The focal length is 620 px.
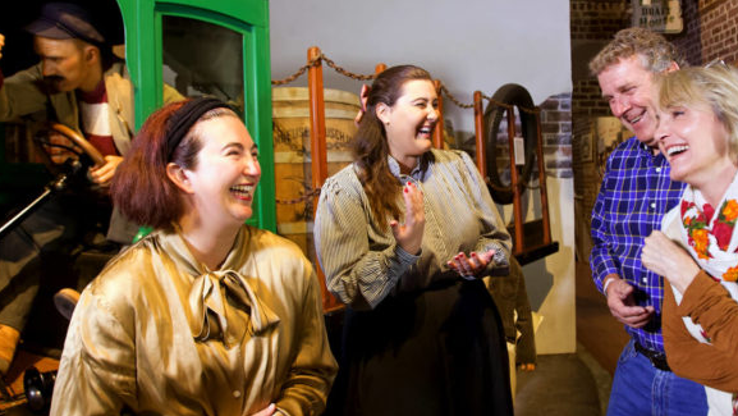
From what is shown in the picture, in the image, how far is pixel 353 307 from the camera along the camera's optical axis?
2.09 meters

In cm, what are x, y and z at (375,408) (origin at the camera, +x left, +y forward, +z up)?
(-3, 208, -68)

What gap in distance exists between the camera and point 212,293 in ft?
4.33

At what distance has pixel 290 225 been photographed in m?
4.21

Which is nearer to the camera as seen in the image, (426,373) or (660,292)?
(660,292)

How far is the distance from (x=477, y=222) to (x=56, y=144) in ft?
6.26

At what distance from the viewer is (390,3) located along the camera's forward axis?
5936mm

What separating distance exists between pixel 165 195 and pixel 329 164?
2.95 meters

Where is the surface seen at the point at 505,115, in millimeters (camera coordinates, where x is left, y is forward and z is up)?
(-1394, 6161, 927)

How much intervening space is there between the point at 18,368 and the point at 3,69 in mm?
1556

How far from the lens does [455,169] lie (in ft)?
7.64

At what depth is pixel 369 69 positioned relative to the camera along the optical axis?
5.92 meters

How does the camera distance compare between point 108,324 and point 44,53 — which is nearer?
point 108,324

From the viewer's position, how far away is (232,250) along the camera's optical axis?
4.78 ft

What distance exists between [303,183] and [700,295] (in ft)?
10.9

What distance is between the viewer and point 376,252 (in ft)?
6.48

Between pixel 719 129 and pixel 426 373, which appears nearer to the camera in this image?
pixel 719 129

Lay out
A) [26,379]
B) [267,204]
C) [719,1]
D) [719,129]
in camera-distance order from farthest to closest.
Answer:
[719,1], [267,204], [26,379], [719,129]

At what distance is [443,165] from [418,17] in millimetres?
3987

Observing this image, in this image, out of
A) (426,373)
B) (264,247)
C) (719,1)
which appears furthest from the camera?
(719,1)

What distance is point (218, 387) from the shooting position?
4.45 feet

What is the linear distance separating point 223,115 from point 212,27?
1.64 metres

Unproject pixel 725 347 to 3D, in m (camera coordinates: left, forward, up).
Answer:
(-0.69, 1.10, -0.27)
